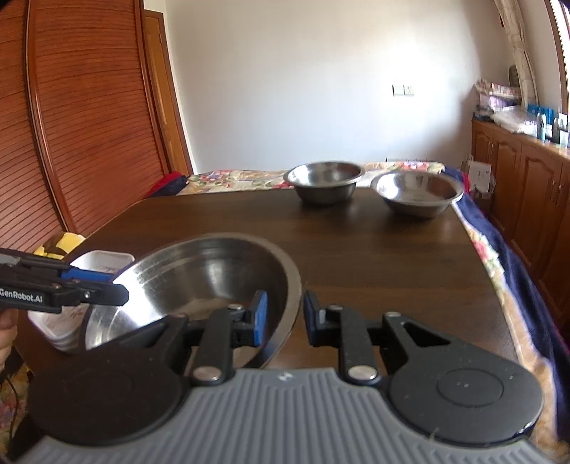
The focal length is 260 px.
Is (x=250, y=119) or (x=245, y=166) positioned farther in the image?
(x=245, y=166)

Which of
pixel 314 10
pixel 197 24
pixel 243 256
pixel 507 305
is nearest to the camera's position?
pixel 243 256

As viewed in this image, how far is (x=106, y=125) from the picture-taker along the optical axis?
0.878 metres

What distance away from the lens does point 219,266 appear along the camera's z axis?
188 mm

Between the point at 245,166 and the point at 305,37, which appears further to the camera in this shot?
the point at 245,166

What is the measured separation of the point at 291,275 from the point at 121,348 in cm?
9.6

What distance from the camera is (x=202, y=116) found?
202.3 centimetres

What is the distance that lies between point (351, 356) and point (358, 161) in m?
2.019

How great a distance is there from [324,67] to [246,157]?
3.217 ft

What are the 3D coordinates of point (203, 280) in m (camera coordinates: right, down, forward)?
(-0.063, 0.032, 0.187)

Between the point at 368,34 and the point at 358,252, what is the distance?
190.4 cm

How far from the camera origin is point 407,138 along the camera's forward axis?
1720 mm

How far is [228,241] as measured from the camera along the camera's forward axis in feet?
0.602

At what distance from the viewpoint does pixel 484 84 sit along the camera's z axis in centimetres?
120.2

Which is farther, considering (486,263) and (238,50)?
(238,50)

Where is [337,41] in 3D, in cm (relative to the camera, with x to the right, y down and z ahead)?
(35.3, -140.0, 148.4)

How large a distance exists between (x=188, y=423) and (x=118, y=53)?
4.751ft

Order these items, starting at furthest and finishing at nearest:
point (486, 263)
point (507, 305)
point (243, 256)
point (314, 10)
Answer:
point (314, 10) > point (486, 263) > point (507, 305) > point (243, 256)

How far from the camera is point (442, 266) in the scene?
0.743 feet

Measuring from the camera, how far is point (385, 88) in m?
1.577

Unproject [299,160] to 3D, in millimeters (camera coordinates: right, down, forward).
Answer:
(90, -610, 2033)

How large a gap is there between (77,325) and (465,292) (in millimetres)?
396

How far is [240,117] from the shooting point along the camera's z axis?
1.965 meters
